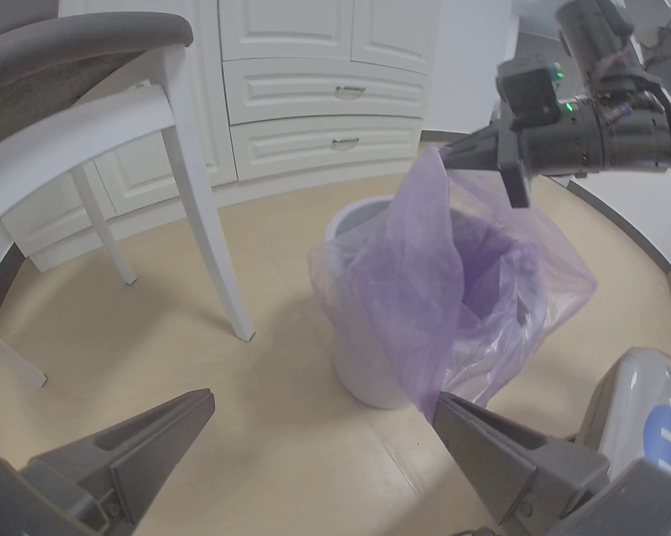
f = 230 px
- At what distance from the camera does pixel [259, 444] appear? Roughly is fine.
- 0.27 meters.
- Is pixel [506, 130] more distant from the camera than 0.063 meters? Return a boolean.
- True
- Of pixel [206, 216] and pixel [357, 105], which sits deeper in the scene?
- Probably pixel [357, 105].
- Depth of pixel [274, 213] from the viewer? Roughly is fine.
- Depth: 0.72 meters.
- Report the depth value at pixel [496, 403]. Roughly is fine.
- Approximately 0.32 meters.
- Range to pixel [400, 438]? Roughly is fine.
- Close to 0.29 meters.
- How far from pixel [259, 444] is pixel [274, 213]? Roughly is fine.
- Roughly 0.62 meters in a straight line.
